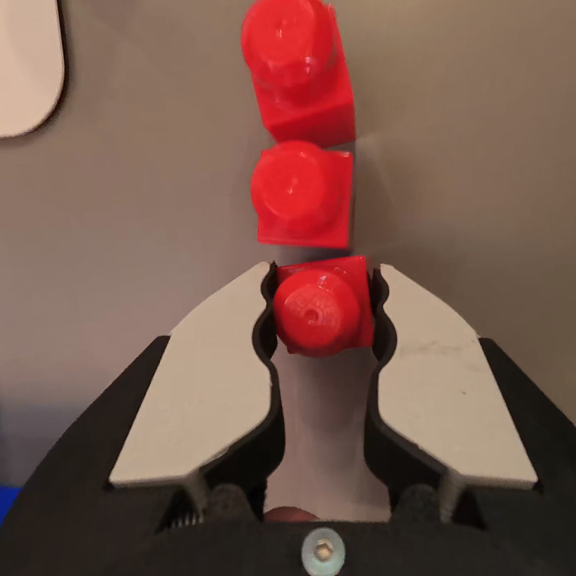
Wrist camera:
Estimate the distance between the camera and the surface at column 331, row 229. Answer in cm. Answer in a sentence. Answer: The surface at column 331, row 229 appears at a camera distance of 11.7 centimetres.
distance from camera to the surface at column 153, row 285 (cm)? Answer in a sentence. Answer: The z-distance from the camera to the surface at column 153, row 285 is 18.0 centimetres.
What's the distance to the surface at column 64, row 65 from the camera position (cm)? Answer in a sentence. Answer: The surface at column 64, row 65 is at a depth of 17.9 centimetres.
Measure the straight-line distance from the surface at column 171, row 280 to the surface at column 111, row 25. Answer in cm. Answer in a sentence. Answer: The actual distance between the surface at column 171, row 280 and the surface at column 111, row 25 is close to 11.5 centimetres.
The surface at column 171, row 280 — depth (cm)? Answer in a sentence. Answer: The surface at column 171, row 280 lies at roughly 17.8 centimetres from the camera.
